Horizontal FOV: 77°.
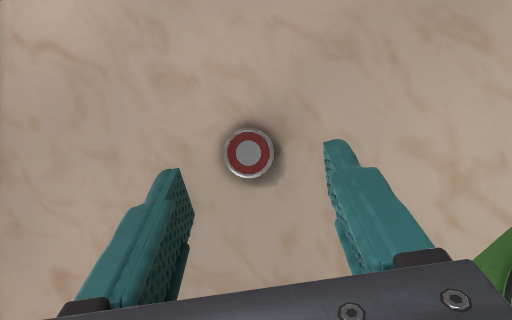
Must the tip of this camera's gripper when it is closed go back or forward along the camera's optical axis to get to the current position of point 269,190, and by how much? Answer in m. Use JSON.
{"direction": "forward", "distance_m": 0.057}

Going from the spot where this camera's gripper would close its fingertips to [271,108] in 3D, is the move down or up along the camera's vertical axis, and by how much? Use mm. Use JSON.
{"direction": "up", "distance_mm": 43}

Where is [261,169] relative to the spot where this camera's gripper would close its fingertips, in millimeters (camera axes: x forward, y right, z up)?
(46, 4, 4)

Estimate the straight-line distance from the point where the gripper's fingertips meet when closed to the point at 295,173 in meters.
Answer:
0.061

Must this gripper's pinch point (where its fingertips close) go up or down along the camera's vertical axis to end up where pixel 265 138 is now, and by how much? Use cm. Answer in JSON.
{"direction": "up", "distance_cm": 2.3}

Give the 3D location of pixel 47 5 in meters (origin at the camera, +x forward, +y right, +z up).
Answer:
(0.215, -0.140, 0.104)

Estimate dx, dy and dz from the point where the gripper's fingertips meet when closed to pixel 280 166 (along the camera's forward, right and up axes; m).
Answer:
(0.056, 0.016, 0.005)

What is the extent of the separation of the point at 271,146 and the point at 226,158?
0.029 meters

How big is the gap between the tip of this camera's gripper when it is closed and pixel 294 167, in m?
0.061

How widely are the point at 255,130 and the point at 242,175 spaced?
2.9 cm

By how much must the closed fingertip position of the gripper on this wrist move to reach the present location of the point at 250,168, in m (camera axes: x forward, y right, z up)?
(0.047, -0.003, 0.004)

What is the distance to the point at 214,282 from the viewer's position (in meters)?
0.216

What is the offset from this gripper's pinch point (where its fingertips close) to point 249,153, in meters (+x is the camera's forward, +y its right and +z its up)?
(0.046, -0.004, 0.014)

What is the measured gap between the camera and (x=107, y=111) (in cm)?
21.5

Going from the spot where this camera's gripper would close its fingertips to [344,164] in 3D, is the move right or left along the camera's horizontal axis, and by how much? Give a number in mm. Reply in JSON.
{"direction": "right", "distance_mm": 34}

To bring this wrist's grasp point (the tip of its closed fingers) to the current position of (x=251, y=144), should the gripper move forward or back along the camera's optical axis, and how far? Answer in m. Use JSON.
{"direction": "forward", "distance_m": 0.046}

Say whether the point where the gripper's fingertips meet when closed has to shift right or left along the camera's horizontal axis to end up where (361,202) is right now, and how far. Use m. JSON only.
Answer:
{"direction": "right", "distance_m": 0.033}

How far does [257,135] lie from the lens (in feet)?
0.652

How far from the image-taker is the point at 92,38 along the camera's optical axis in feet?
0.701

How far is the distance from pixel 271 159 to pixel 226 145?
0.030 m
